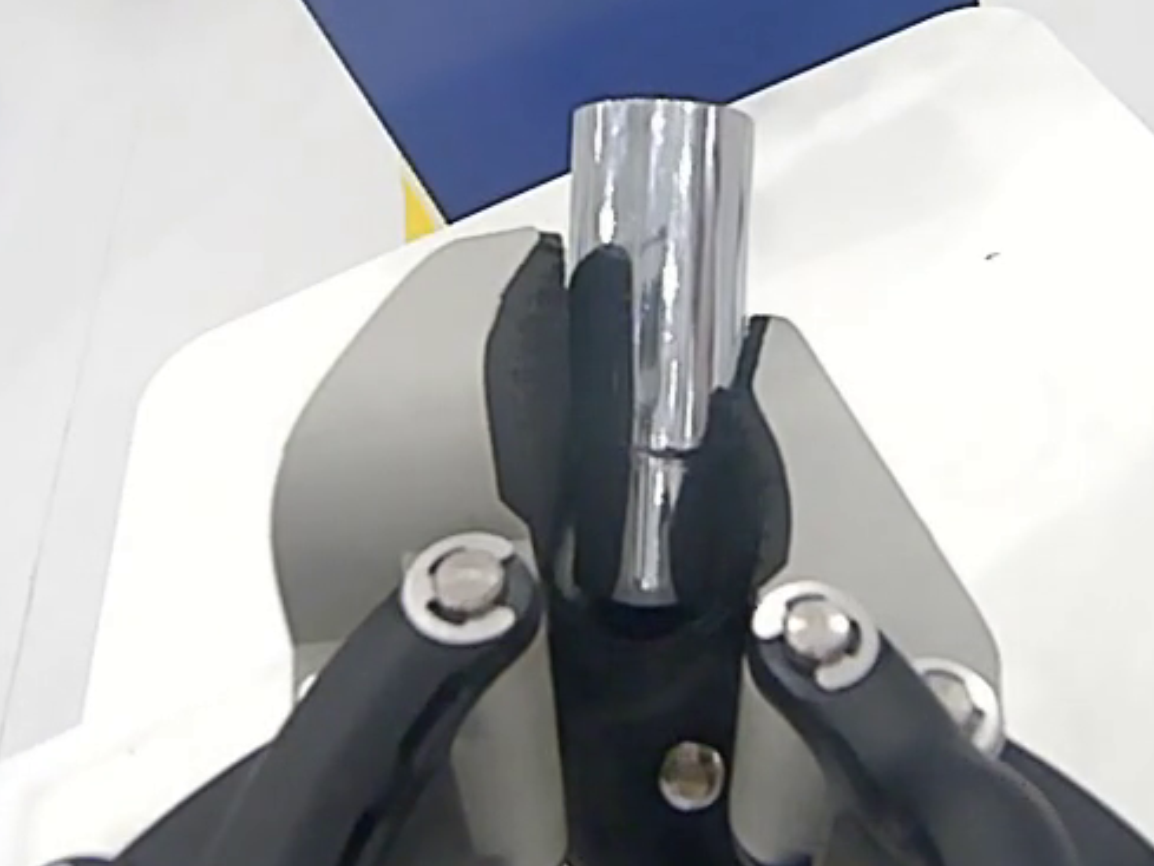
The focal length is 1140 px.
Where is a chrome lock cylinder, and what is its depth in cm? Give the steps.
Position in the image: (657, 305)
Opposite edges: (646, 603), (661, 98)
Size in pixels = √((661 - 646)² + (603 - 98)²) = 505 px
Physical size ≈ 5.1 cm
Distance from the camera = focal length × physical size / size in pixels = 1140 × 5.1 / 505 = 11.5 cm
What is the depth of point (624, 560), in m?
0.104
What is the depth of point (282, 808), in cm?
7.3
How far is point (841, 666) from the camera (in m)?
0.086
